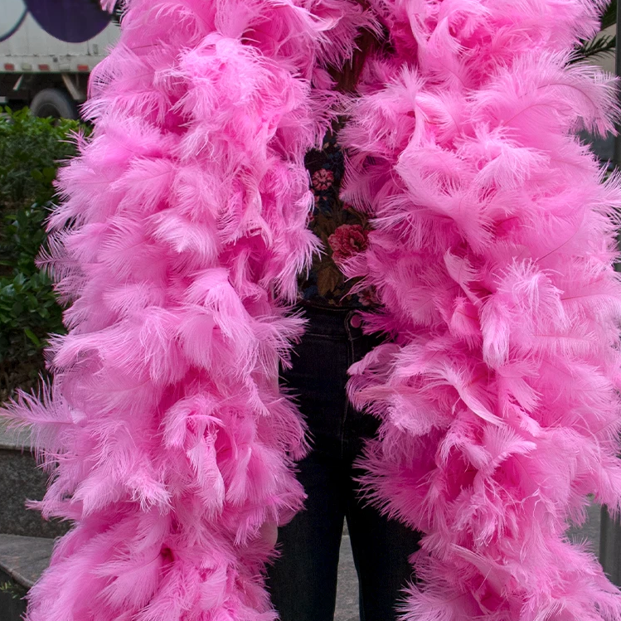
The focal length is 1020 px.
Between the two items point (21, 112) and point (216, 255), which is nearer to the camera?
point (216, 255)

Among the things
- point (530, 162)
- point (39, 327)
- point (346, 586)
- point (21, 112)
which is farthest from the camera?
point (21, 112)

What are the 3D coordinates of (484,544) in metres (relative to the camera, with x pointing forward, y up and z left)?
(1.59, -0.37, -0.27)

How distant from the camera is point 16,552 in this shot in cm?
345

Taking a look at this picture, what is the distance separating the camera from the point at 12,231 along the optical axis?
4.48m

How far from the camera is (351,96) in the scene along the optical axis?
5.60 ft

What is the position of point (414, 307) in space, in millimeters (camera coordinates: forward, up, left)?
(1619, 5, -166)

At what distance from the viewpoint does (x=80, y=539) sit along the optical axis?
68.8 inches

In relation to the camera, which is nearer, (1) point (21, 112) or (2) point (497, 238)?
(2) point (497, 238)

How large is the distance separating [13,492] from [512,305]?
251 centimetres

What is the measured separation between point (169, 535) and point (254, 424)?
0.23 m

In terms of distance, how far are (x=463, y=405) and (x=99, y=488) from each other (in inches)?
23.1

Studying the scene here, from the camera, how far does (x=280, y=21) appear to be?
1.67 meters

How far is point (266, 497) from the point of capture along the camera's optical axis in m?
1.63

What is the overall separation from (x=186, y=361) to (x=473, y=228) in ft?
1.61

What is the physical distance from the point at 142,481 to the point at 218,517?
15 centimetres

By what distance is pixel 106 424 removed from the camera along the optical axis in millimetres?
1638

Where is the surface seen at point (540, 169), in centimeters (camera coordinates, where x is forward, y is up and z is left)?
(158, 22, -36)

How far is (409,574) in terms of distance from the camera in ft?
5.66

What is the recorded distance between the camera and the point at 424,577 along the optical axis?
1.68m

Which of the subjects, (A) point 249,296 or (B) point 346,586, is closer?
(A) point 249,296

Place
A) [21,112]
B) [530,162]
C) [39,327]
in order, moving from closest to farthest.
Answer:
1. [530,162]
2. [39,327]
3. [21,112]

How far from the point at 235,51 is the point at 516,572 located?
0.93 meters
